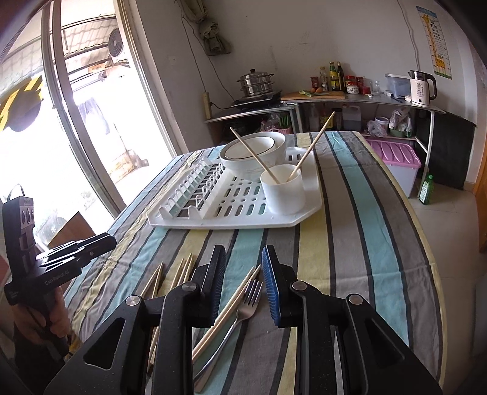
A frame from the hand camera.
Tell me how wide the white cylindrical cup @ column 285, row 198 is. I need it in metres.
roughly 0.063 metres
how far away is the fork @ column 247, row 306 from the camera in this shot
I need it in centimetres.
About 20.8 centimetres from the camera.
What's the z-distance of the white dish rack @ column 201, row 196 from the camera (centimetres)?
It's about 40.3 centimetres away.
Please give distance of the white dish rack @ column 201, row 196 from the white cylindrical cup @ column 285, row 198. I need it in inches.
My estimate is 7.7 inches.
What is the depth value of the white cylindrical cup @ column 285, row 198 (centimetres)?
It's roughly 28.1 centimetres from the lens.
